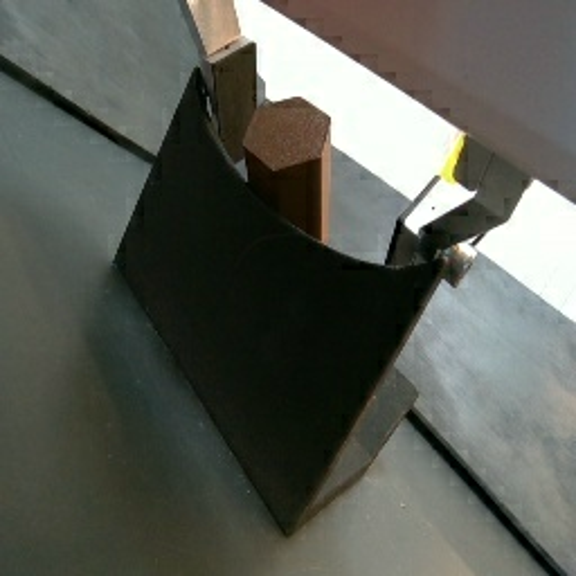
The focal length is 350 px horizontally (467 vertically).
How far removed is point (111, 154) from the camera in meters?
0.308

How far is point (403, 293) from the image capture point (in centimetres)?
9.6

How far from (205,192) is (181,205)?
0.53 inches

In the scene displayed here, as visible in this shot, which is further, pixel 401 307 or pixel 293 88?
pixel 293 88

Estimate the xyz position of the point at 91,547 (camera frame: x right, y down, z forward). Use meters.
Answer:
(-0.037, 0.037, 0.067)

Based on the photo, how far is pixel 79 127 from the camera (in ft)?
0.997

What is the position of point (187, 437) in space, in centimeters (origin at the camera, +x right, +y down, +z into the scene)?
(-2.9, 3.4, 10.8)

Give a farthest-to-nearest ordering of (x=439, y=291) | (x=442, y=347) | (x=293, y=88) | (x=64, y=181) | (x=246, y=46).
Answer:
(x=293, y=88) > (x=439, y=291) > (x=442, y=347) > (x=64, y=181) > (x=246, y=46)

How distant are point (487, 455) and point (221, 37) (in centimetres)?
29.5

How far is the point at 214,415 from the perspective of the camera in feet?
0.405

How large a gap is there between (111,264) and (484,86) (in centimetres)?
14.9

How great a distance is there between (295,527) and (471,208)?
8.4 centimetres

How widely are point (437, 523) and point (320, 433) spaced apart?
0.122 meters

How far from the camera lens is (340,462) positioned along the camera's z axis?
0.471ft

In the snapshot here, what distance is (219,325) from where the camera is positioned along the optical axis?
0.127m

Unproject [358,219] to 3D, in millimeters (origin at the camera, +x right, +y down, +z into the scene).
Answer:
(95, -65, 430)

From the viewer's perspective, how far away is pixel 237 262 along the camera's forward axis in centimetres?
12.5

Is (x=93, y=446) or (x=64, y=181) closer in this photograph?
(x=93, y=446)

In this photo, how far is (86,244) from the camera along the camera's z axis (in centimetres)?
15.8

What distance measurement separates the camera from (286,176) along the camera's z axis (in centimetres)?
11.9

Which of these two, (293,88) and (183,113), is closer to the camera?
(183,113)

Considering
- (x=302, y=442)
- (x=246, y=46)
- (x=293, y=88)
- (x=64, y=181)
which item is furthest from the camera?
(x=293, y=88)

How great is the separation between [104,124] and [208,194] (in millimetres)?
261
